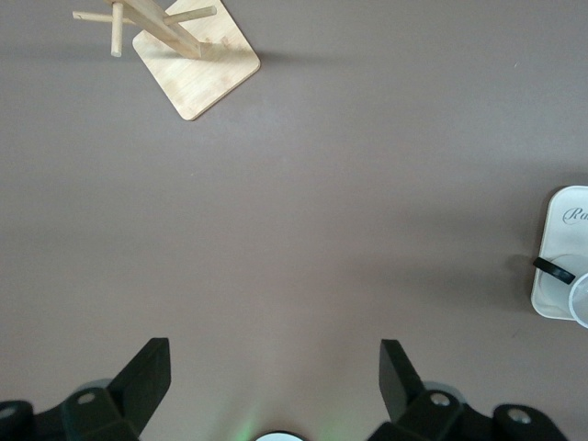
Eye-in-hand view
Point (x=418, y=97) has a depth from the camera of 22.2 inches.
The distance separating point (x=337, y=277) and point (x=359, y=133) is roughly 9.8 inches.
Between point (x=463, y=391) and point (x=463, y=62), the more distant from the lens is point (x=463, y=391).
Point (x=220, y=226) sits 25.0 inches from the camera.
The straight-line distance between point (x=220, y=226) and point (x=463, y=391) is 20.9 inches.
Taking depth into account, point (x=418, y=97) and point (x=463, y=62) are 3.3 inches apart.
Relative to the camera, point (x=557, y=391) sits at a depth of 24.5 inches.
